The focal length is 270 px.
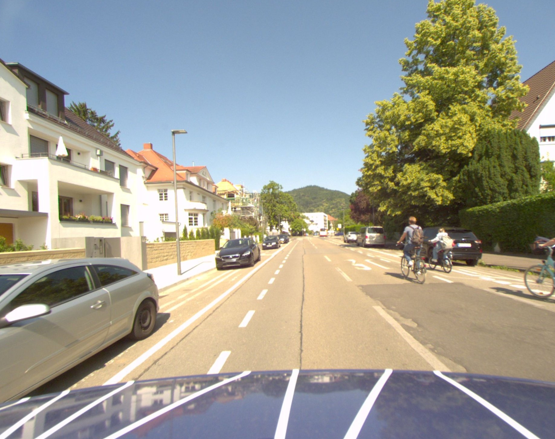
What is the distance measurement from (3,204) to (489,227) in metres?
24.2

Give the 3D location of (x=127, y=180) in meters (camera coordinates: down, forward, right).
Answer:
(-2.93, 22.51, -11.54)

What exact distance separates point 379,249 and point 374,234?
229cm

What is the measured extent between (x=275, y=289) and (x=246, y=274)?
3.77 m

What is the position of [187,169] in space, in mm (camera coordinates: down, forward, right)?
(-6628, 38241, -11821)

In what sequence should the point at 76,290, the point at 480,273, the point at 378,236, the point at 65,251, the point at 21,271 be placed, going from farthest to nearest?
1. the point at 378,236
2. the point at 65,251
3. the point at 480,273
4. the point at 21,271
5. the point at 76,290

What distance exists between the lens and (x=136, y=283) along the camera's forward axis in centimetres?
470

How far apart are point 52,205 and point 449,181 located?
2316cm

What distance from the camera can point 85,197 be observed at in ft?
61.0

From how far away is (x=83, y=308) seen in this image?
347 centimetres

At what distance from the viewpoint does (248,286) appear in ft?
29.8

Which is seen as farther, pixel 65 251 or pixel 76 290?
pixel 65 251

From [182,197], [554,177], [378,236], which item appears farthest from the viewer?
[182,197]

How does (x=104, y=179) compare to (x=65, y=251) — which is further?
(x=104, y=179)

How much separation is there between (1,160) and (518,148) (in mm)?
25522

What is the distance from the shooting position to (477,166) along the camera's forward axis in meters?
15.8

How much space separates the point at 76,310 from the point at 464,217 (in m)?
19.5

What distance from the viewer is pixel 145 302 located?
459cm

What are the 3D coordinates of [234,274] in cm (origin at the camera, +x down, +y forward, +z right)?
(244, 1202, -181)

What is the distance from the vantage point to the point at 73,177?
15.4 m

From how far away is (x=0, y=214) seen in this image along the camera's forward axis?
11742mm

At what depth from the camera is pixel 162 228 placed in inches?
961

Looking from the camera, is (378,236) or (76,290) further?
(378,236)
